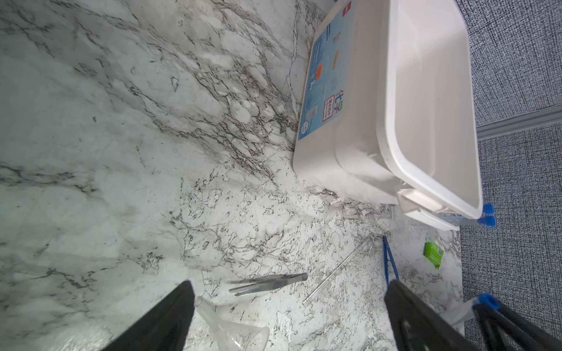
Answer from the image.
1. For the longest reach from an image edge to the blue tweezers seen at (x=385, y=242), should the arm enter from the left or right edge?
Left.
2. If the metal tweezers seen at (x=276, y=283) and the blue tweezers seen at (x=385, y=242) swapped places, which way would the metal tweezers seen at (x=276, y=283) have to move across the image, right or left?
Right.
